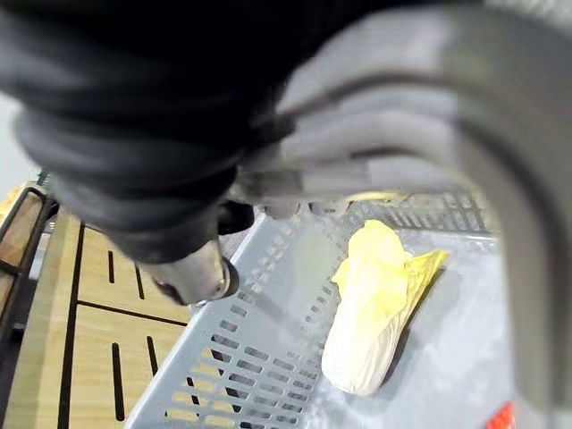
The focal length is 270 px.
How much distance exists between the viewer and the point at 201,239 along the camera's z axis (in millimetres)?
71

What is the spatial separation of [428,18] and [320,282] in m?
0.270

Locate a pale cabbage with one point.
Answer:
(375,303)

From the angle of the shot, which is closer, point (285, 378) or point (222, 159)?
point (222, 159)

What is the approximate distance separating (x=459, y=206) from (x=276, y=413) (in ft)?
0.890

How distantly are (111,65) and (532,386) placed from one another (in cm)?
10.6

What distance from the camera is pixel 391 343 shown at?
0.251m

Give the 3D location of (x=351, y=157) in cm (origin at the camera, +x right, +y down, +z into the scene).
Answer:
(1.7, -1.5, 6.2)

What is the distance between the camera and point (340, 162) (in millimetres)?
64

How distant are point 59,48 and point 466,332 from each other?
1.016 ft

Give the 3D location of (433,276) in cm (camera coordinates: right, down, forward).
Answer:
(15.7, 5.2, 27.6)

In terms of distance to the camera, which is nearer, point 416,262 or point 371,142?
point 371,142

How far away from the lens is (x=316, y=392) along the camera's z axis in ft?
0.983

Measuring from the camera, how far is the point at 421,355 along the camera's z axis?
0.255m

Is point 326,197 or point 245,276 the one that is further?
point 245,276

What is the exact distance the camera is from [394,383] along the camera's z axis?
0.851 feet

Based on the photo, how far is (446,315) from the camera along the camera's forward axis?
25.8 cm

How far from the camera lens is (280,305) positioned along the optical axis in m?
0.276
